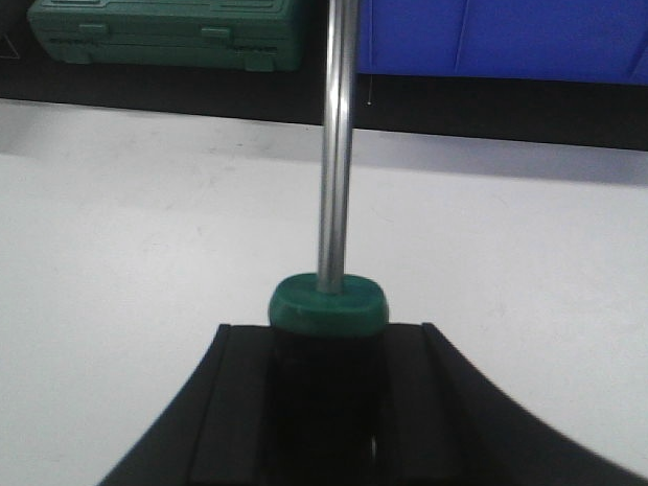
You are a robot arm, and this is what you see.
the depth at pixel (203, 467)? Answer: 7.4 centimeters
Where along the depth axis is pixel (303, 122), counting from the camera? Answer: 65.3 centimeters
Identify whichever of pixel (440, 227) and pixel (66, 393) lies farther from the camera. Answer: pixel (440, 227)
